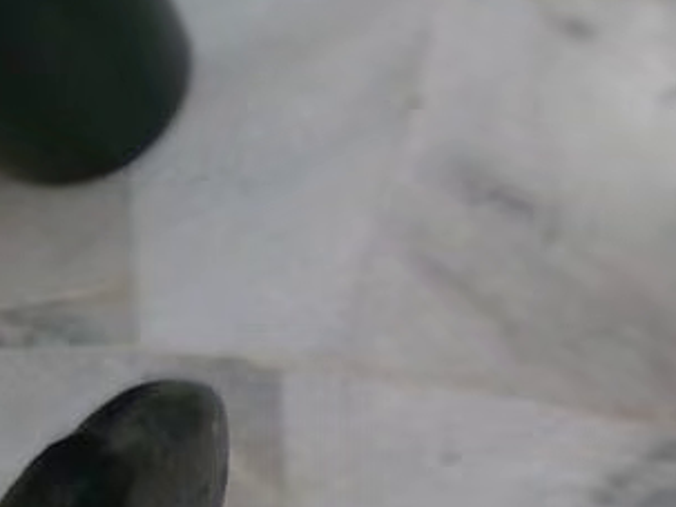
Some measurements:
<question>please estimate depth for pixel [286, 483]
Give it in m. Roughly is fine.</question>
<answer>0.70 m.</answer>
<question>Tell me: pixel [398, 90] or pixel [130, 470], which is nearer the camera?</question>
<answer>Pixel [130, 470] is closer.</answer>
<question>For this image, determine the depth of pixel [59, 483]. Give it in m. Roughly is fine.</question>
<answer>Close to 0.07 m.</answer>
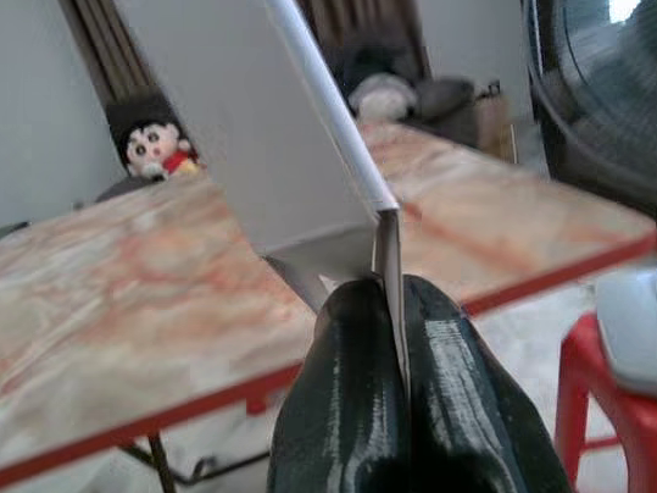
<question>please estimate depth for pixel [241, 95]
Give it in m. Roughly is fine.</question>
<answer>0.09 m.</answer>
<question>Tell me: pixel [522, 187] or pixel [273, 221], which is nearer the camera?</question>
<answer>Pixel [273, 221] is closer.</answer>
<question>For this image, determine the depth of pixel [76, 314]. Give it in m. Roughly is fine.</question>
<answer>Close to 0.53 m.</answer>
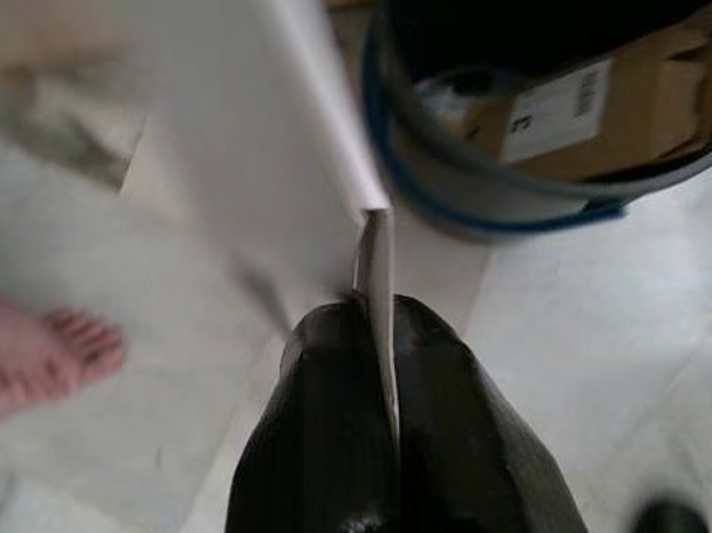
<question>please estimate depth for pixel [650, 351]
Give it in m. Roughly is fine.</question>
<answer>0.68 m.</answer>
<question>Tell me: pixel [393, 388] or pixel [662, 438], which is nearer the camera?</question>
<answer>Pixel [393, 388] is closer.</answer>
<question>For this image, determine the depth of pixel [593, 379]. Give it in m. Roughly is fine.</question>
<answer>Close to 0.67 m.</answer>
